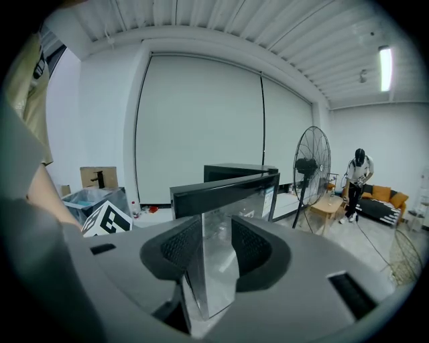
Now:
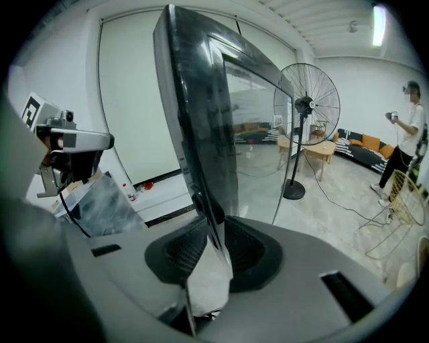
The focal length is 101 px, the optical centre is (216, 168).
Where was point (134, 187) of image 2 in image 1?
[140, 207]
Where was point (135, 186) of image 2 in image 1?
[141, 206]
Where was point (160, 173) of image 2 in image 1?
[166, 202]
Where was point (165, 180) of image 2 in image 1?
[168, 209]
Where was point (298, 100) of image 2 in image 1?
[303, 162]
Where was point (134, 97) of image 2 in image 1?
[163, 134]
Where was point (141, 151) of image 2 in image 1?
[157, 179]
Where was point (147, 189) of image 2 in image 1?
[151, 212]
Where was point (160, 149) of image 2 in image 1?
[173, 182]
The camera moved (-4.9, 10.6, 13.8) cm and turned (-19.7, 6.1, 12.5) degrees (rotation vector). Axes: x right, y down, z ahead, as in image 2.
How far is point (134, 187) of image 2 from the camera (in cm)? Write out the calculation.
In image 1: (140, 207)
Lens distortion: too large to triangulate
Estimated depth ≈ 98.4 cm
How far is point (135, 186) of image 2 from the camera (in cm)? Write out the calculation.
In image 1: (141, 206)
Lens distortion: too large to triangulate
Estimated depth ≈ 99.2 cm
